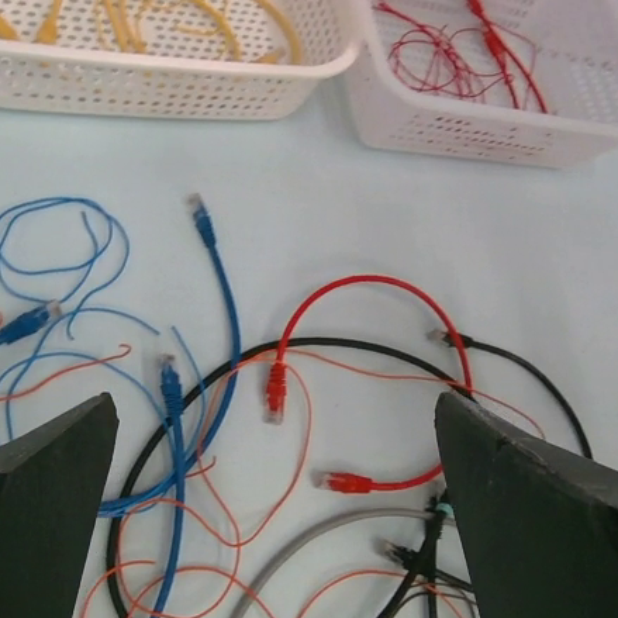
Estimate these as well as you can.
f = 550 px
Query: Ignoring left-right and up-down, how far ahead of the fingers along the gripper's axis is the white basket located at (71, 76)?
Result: 30.6 cm
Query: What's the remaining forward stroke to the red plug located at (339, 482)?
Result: 9.6 cm
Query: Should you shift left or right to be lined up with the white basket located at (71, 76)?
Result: Left
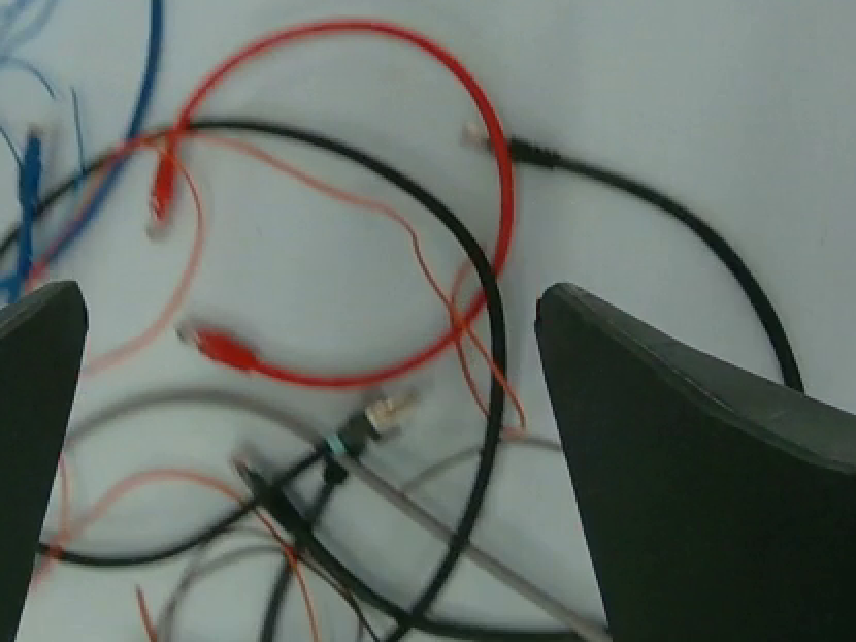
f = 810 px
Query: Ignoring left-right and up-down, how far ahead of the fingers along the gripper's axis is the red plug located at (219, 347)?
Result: 11.3 cm
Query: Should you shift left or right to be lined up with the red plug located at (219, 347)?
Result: Left
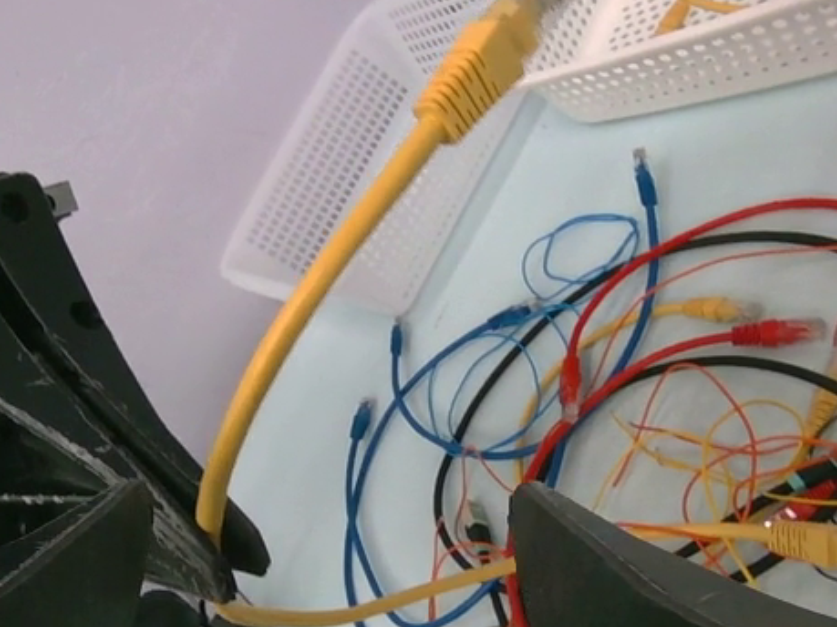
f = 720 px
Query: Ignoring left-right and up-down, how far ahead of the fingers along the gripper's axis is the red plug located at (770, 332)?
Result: 19.7 cm
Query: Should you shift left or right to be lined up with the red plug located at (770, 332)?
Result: Right
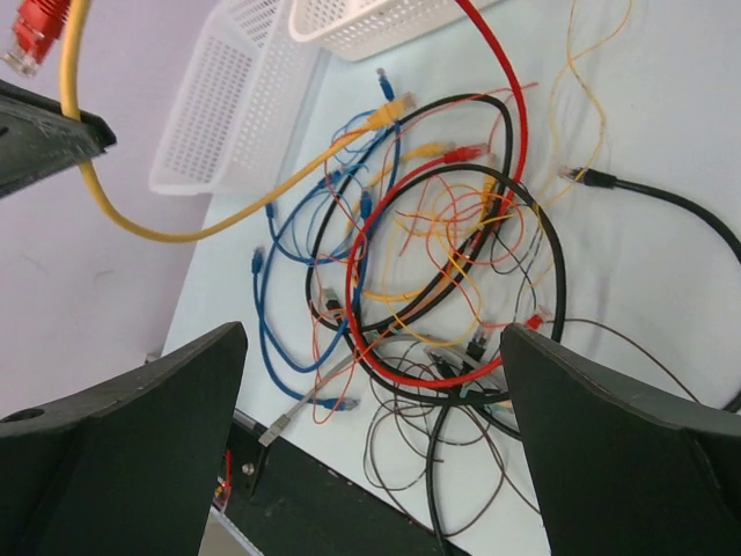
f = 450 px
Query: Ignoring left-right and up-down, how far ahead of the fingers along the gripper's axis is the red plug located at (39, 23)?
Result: 11.6 cm
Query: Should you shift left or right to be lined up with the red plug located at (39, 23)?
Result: Left
